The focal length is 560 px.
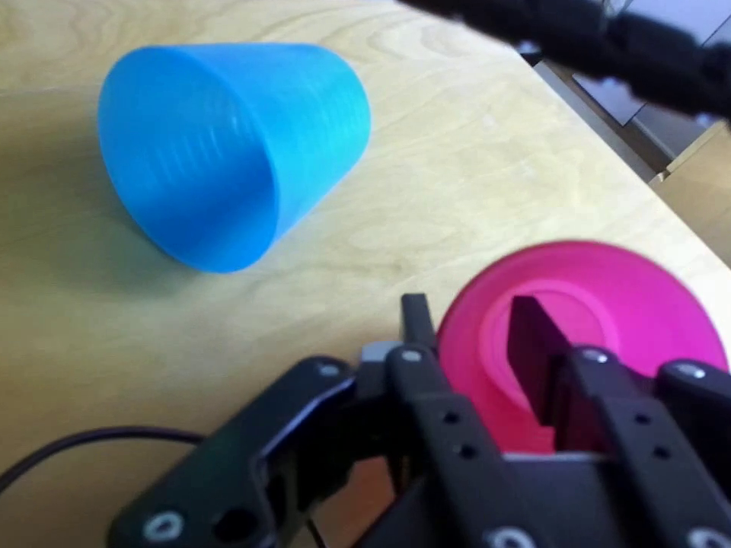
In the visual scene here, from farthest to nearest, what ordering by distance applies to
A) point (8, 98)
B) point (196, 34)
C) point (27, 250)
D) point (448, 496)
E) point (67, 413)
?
point (196, 34) > point (8, 98) > point (27, 250) > point (67, 413) > point (448, 496)

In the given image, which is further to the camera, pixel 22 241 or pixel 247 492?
pixel 22 241

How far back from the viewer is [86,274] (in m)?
0.19

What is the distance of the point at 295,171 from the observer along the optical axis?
17.3 centimetres

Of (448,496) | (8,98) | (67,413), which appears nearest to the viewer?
(448,496)

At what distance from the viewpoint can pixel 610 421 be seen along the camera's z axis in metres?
0.10

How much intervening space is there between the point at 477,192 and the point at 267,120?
17.0 centimetres

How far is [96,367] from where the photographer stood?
0.572 ft

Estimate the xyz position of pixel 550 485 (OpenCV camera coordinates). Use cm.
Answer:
(3.0, 3.4, 9.0)

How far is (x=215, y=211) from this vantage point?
0.683 ft

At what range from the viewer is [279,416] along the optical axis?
0.10 meters

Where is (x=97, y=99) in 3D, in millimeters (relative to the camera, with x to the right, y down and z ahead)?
(-115, -75, 239)

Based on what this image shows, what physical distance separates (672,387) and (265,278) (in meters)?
0.15

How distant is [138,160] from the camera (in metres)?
0.20

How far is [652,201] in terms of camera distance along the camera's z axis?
379 mm

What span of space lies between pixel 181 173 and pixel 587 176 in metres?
0.27

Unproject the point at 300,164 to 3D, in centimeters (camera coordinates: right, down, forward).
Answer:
(-2.0, -3.5, 17.5)

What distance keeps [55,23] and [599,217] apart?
0.31 meters

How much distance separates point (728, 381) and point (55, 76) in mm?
262

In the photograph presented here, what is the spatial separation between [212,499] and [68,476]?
9.5 centimetres

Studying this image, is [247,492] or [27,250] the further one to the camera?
[27,250]

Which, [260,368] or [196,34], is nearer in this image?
[260,368]

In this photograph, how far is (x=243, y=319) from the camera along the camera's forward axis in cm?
20.5
